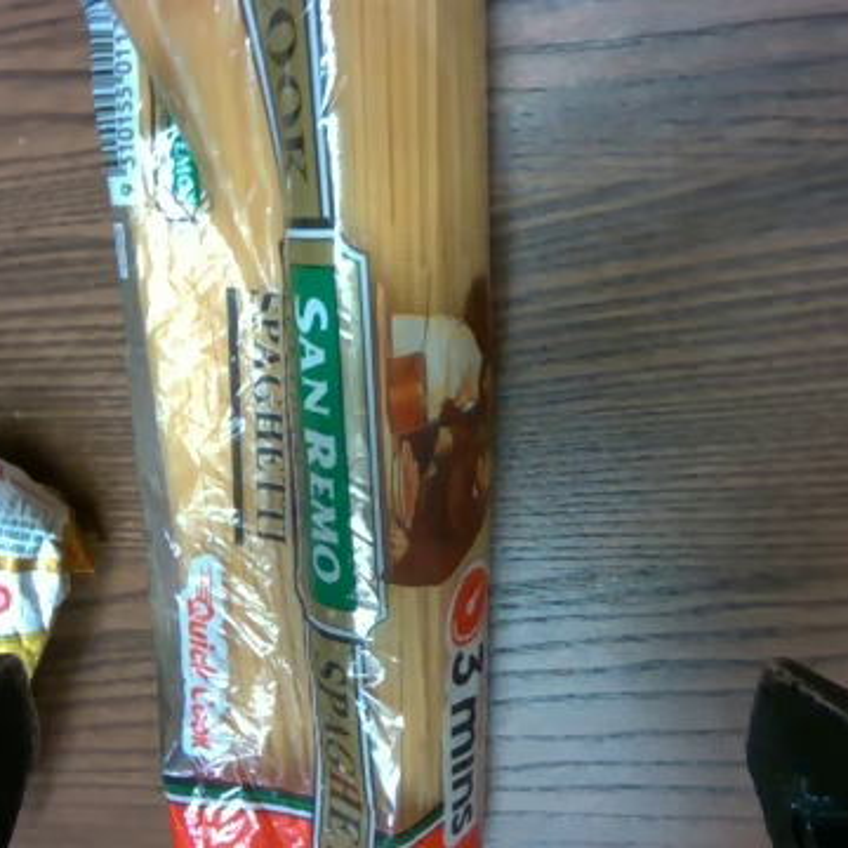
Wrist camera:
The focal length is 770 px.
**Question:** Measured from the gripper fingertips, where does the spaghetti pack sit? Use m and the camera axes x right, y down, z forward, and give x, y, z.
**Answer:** (-0.014, -0.034, 0.048)

